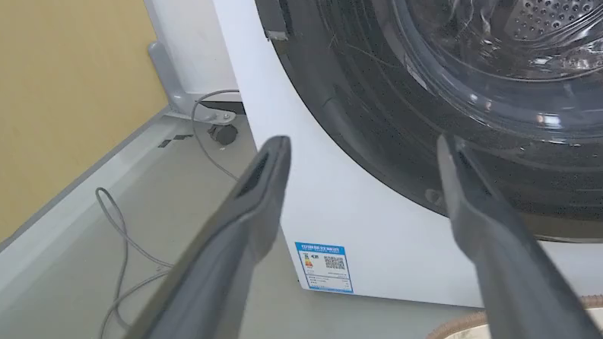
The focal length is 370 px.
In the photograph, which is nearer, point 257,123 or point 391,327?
point 257,123

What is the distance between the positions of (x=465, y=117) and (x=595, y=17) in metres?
0.14

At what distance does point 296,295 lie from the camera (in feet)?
2.05

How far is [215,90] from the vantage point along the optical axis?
108.1 cm

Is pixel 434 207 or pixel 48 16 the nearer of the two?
pixel 434 207

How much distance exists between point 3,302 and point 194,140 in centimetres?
50.0

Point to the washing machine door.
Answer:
[572,188]

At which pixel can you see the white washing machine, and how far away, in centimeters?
(359, 218), 44.6 centimeters

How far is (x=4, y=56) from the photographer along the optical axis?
69.9cm

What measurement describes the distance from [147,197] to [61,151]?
0.621 ft

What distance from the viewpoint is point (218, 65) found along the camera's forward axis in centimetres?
102.1

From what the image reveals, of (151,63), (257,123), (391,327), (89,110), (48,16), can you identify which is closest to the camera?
(257,123)

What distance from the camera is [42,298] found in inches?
29.55

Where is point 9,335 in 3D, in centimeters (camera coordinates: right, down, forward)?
(-47.1, 26.8, 70.3)

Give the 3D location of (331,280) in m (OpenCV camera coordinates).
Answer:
(0.043, 0.159, 0.554)

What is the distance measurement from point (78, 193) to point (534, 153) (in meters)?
0.90

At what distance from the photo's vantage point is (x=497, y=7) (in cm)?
28.6

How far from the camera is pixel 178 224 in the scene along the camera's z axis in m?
0.82

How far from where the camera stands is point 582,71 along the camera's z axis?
0.29m
